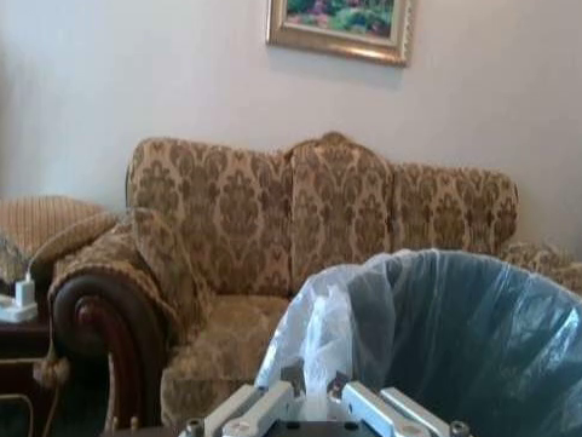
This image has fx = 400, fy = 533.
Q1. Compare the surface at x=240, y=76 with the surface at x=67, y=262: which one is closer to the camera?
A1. the surface at x=67, y=262

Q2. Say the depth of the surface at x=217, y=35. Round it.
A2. 7 ft

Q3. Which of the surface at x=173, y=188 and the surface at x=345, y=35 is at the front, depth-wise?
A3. the surface at x=173, y=188

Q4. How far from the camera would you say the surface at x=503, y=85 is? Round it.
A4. 8 ft

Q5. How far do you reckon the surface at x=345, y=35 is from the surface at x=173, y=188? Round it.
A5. 4 ft

